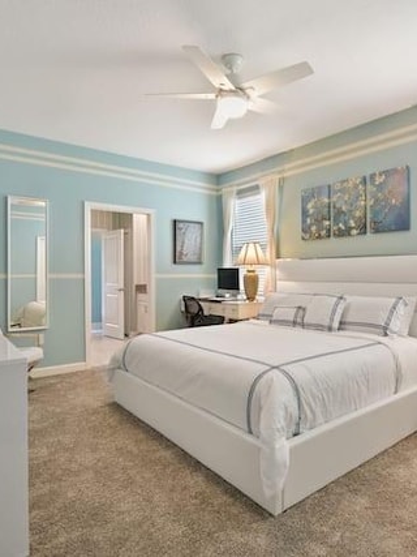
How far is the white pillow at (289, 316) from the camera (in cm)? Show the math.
Opposite edges: (271, 313), (304, 317)
Real size ≈ 33.0 cm
Size in pixels = sqrt((304 - 271)^2 + (317 - 313)^2) = 33 px
Focal length ≈ 370 px
Distance = focal length * real size / size in pixels = 370 * 33.0 / 33 = 370.0 cm
